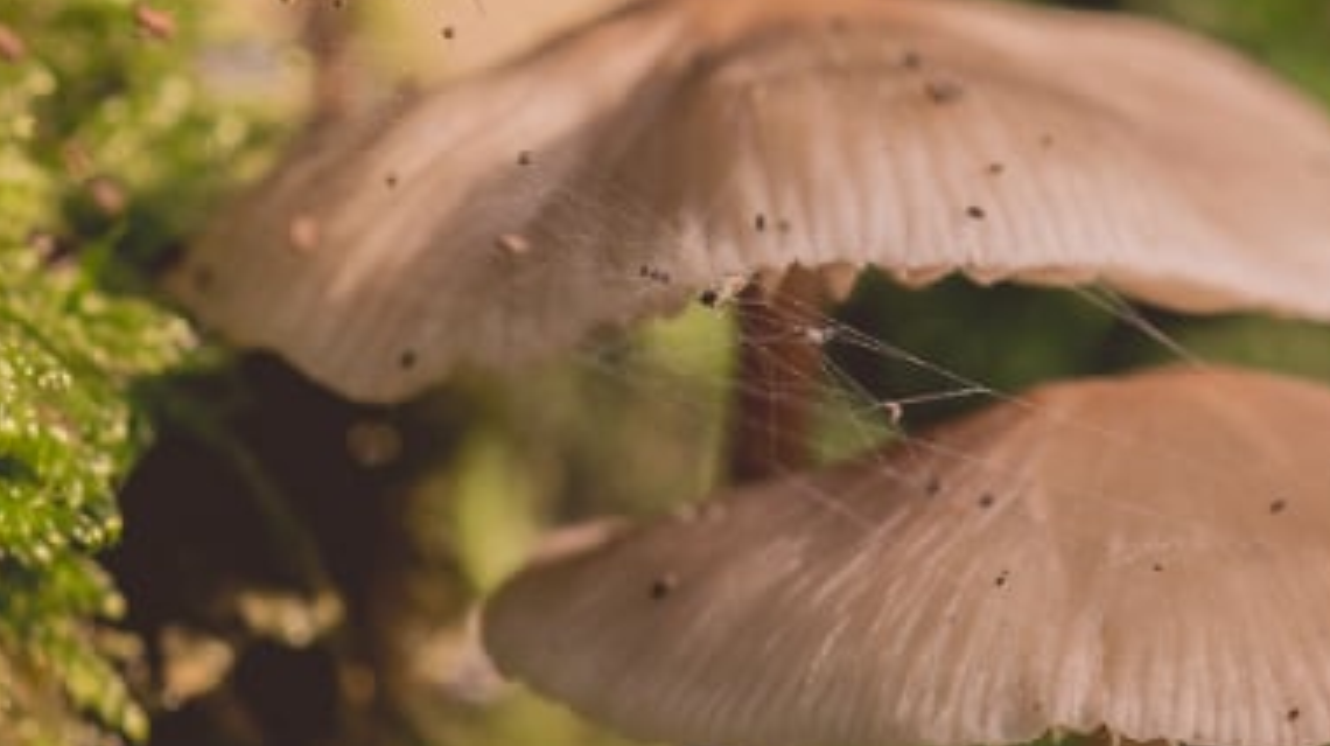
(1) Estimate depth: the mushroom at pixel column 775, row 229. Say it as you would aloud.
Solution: Ninety-three millimetres
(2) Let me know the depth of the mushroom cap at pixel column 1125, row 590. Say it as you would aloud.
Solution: Ninety-two millimetres
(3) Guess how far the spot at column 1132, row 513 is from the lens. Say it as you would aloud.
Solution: Ninety-five millimetres
